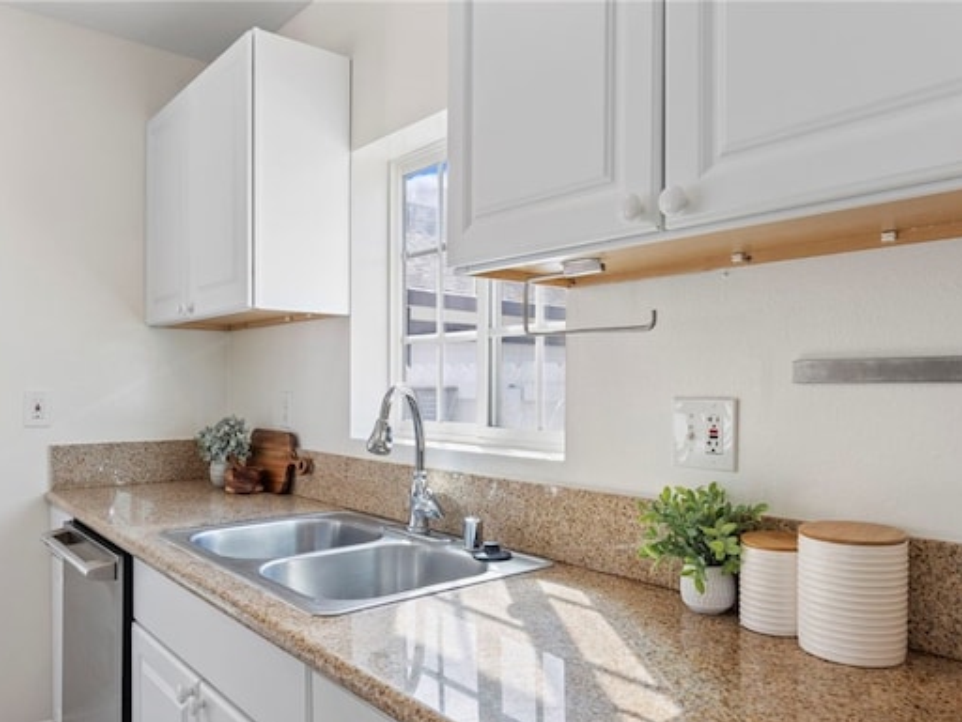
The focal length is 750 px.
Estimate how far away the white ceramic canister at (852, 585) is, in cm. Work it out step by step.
Edges: (852, 521), (852, 666)
Physical size ~ 18.4 cm
Apparent size = 666 - 521 = 145 px
Distance = focal length * physical size / apparent size = 750 * 18.4 / 145 = 95.2 cm
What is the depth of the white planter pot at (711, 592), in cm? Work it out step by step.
Edges: (678, 589), (736, 589)
Physical size ~ 9.0 cm
Apparent size = 736 - 678 = 58 px
Distance = focal length * physical size / apparent size = 750 * 9.0 / 58 = 116.4 cm
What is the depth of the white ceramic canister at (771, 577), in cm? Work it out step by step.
Edges: (768, 530), (768, 635)
Physical size ~ 15.1 cm
Apparent size = 635 - 530 = 105 px
Distance = focal length * physical size / apparent size = 750 * 15.1 / 105 = 107.9 cm
